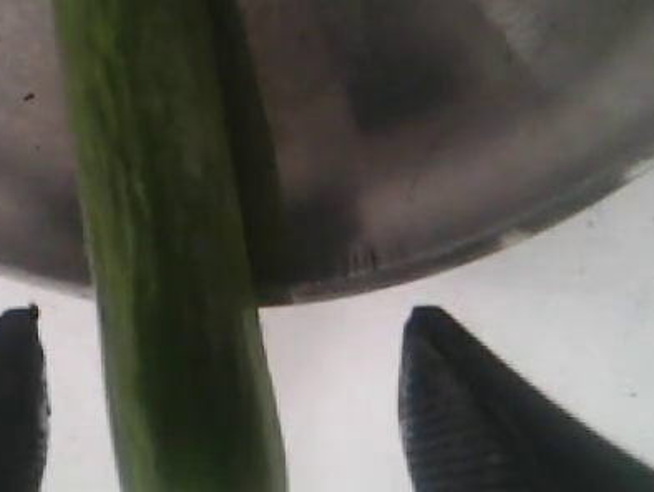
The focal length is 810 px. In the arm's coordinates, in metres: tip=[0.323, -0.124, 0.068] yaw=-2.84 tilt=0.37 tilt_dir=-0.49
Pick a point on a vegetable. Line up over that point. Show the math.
Vegetable: at (166, 205)
Spot straight below the gripper: (281, 282)
Error right in the picture ≈ -0.018 m
Error up in the picture ≈ 0.018 m
Picture right, in the arm's axes = (cos(yaw), sin(yaw)) = (cos(-2.84), sin(-2.84)) = (-0.955, -0.297)
Picture up, in the arm's axes = (-sin(yaw), cos(yaw)) = (0.297, -0.955)
Move = error right · picture right + error up · picture up = -0.018 · (-0.955, -0.297) + 0.018 · (0.297, -0.955) = (0.023, -0.012) m
Target = tip + move = (0.323, -0.124) + (0.023, -0.012) = (0.346, -0.136) m
Distance to move = √(0.023² + (-0.012)²) = 0.026 m
Lined up before the move (within 0.02 m)? 0.026 ≥ 0.02, so no
